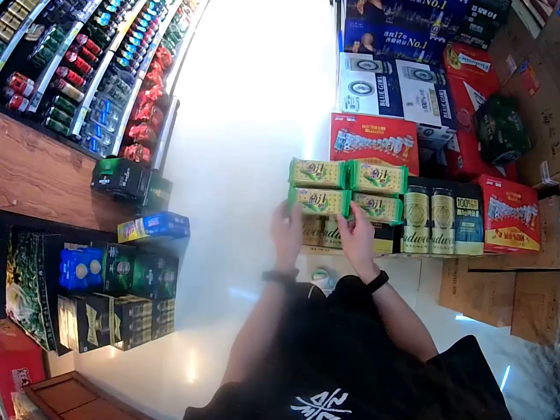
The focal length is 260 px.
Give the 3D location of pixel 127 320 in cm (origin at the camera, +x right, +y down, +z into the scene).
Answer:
(-76.2, 54.7, 107.4)

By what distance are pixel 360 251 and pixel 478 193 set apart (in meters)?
0.44

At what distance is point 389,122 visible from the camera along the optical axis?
2.450 ft

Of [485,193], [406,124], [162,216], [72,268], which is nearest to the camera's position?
[485,193]

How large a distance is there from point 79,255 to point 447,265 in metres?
1.88

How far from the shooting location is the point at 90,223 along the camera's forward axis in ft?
4.20

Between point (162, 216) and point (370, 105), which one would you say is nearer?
point (370, 105)

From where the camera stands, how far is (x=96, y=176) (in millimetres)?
1264

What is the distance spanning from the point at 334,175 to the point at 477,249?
454 mm

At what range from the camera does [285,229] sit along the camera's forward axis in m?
0.57

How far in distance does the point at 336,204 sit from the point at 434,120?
0.51m

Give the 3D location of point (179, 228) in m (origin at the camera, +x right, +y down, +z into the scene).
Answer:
(-0.608, 0.108, 1.509)

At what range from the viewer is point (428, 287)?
1.33m

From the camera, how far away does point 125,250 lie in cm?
128.3

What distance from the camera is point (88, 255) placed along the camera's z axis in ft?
3.37

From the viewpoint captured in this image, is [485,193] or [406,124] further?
[406,124]

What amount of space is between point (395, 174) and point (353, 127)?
263mm

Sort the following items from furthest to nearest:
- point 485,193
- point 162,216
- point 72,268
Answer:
point 162,216, point 72,268, point 485,193

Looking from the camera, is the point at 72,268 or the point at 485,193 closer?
the point at 485,193

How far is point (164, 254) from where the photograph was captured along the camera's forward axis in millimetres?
1410

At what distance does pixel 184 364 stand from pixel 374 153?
160.7 cm

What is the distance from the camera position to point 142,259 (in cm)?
136.0

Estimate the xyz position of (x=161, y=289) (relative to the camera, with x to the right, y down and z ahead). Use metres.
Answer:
(-0.689, 0.454, 1.371)
